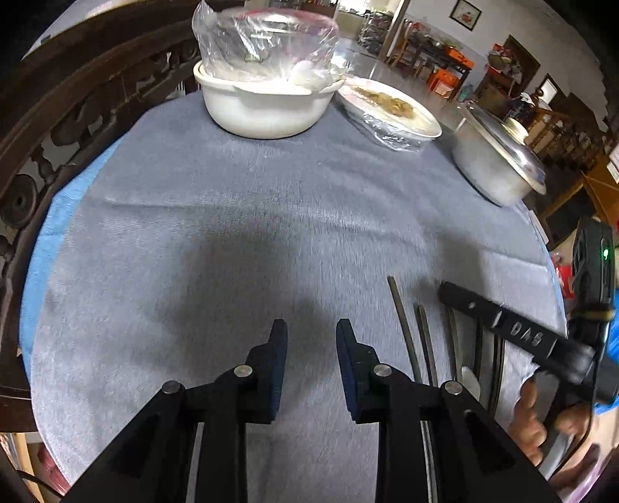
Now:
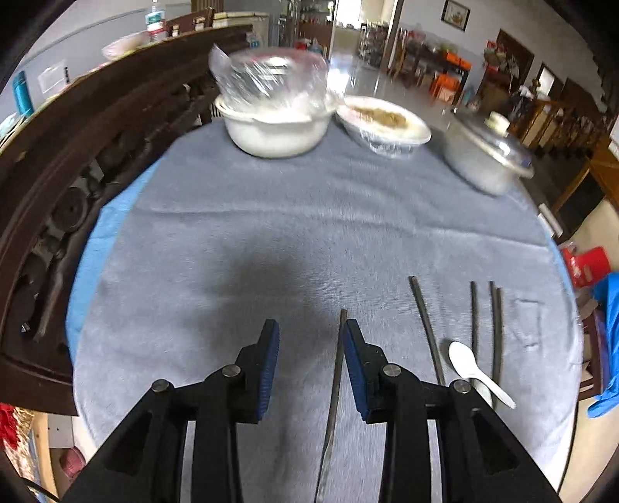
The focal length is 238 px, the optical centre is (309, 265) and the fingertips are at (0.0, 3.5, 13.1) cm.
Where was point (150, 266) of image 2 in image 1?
[99, 275]
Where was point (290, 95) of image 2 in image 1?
[287, 61]
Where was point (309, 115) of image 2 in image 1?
[309, 88]
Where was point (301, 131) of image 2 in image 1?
[295, 107]
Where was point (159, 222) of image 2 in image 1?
[114, 217]
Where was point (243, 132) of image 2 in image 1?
[223, 104]
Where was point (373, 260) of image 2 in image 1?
[375, 282]
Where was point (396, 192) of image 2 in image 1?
[402, 193]
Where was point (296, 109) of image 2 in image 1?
[293, 79]
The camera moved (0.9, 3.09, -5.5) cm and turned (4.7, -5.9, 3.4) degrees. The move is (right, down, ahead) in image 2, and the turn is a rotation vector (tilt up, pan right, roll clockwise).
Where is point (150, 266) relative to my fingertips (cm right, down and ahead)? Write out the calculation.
Match in image 1: (99, 275)
Lens distortion: too large to triangulate
Depth ≈ 21.3 cm
Right of the camera ≈ -17.0 cm
Down from the camera ≈ 0.1 cm
From the fingertips = (right, down, depth) - fingertips = (-17.0, 0.1, 21.3) - (0.0, 3.5, 13.1) = (-17.0, -3.4, 8.2) cm
Between the fingers? no
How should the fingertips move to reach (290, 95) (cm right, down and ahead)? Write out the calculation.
Match in image 1: (287, 61)
Lens distortion: too large to triangulate
Depth ≈ 22.2 cm
Right of the camera ≈ -2.1 cm
Down from the camera ≈ -19.6 cm
From the fingertips = (right, down, depth) - fingertips = (-2.1, -19.6, 22.2) - (0.0, 3.5, 13.1) = (-2.1, -23.1, 9.1) cm
Between the fingers? no
